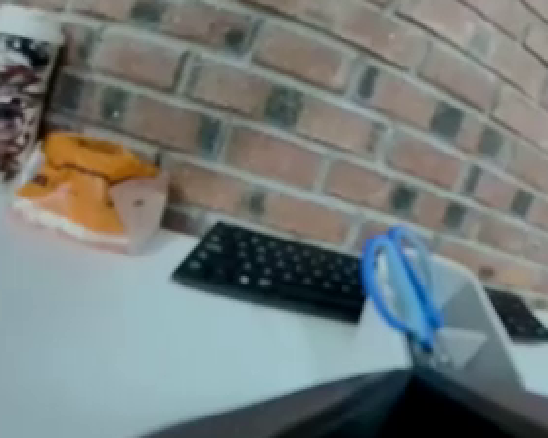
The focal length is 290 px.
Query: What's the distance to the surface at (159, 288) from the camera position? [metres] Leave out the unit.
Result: 0.254
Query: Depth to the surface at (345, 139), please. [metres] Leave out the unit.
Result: 0.331
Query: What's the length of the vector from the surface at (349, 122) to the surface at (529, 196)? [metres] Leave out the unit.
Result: 0.298
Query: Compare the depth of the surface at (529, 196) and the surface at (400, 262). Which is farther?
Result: surface at (529, 196)
